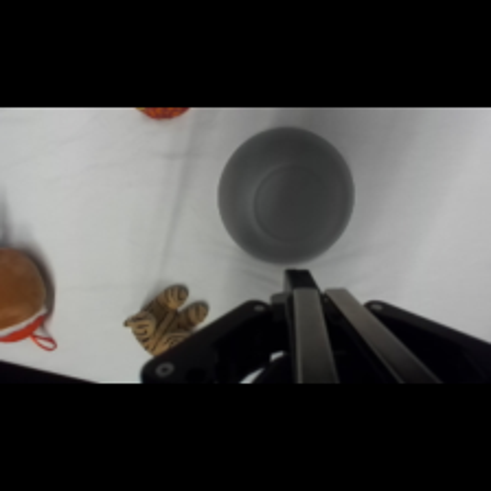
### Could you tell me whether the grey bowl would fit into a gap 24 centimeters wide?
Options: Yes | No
Yes

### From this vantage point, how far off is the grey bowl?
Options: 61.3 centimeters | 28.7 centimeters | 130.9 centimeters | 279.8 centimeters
28.7 centimeters

